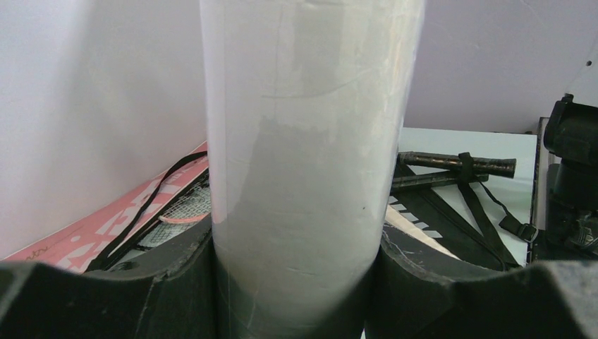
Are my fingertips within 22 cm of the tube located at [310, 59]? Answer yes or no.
yes
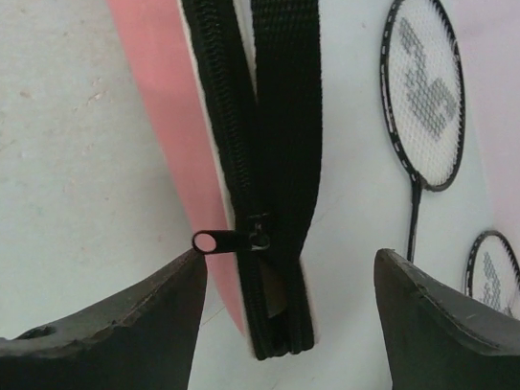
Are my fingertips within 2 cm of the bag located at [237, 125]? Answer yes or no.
no
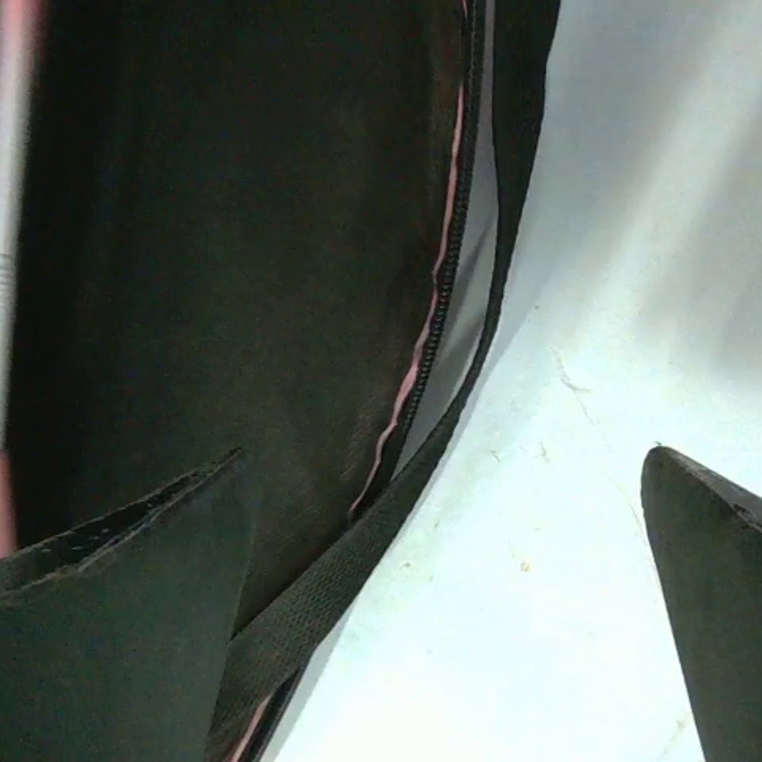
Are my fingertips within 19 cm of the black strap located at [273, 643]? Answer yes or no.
yes
